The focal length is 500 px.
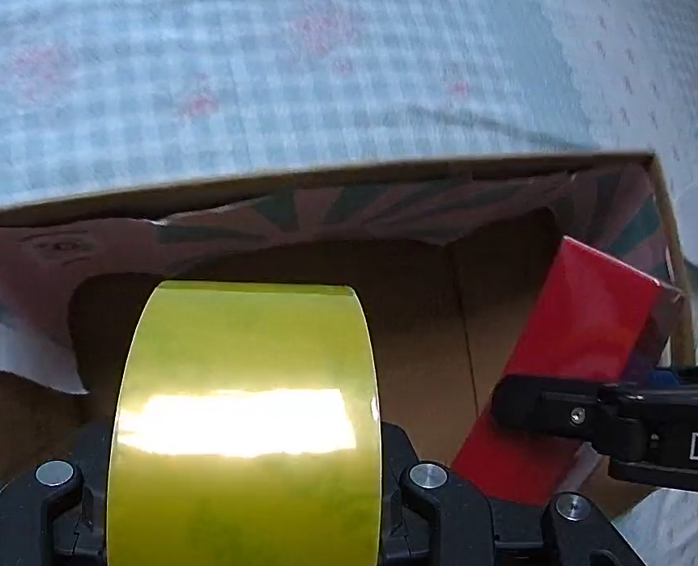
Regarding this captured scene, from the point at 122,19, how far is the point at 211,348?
234mm

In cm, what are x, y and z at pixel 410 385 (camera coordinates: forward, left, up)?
(25.6, -3.3, -5.3)

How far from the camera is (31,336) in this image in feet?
0.490

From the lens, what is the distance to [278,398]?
0.251 feet

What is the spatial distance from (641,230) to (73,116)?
11.83 inches

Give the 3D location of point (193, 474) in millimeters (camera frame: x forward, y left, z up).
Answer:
(66, 21, -28)

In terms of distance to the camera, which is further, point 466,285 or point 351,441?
point 466,285

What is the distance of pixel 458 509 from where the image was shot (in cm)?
7.3

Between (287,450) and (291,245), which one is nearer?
(287,450)

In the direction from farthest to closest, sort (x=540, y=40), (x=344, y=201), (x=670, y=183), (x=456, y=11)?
(x=670, y=183), (x=540, y=40), (x=456, y=11), (x=344, y=201)

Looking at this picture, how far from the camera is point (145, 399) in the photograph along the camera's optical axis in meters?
0.072

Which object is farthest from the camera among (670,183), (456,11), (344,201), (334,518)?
(670,183)

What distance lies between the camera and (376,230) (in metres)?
0.235

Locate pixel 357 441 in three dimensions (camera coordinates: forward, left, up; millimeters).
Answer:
(74, -2, -24)

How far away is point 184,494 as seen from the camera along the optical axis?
6.5 cm

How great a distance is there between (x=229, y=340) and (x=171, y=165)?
173 mm

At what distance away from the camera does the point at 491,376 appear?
0.272 metres

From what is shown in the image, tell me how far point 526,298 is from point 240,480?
0.250 m

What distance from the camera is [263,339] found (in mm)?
85

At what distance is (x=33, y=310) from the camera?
15.5cm

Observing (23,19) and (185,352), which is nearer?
(185,352)

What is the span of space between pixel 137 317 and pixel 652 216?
0.852 feet

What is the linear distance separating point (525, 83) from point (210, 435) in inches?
12.58
